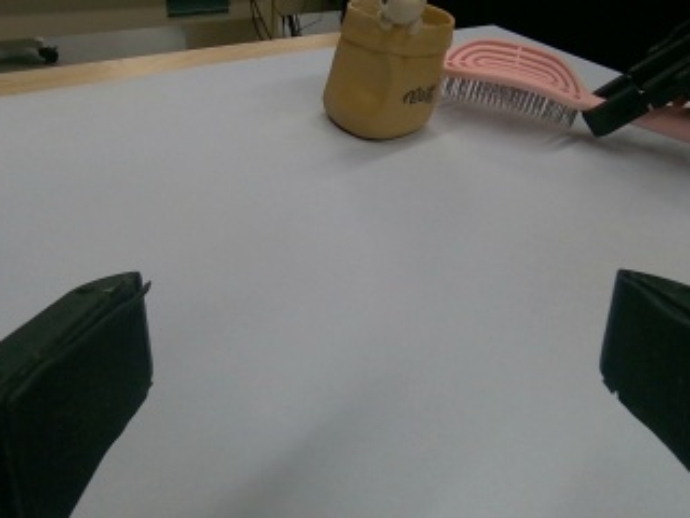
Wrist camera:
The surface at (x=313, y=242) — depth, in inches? About 9.4 in.
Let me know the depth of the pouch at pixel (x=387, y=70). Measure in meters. 0.302 m or so.
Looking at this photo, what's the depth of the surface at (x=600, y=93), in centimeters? Looks like 37.9 cm.
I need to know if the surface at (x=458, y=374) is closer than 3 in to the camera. No.
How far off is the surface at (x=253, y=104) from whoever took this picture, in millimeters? Depth: 355 mm.
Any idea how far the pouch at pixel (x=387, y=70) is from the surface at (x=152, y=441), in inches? Roughly 10.0 in in a straight line.
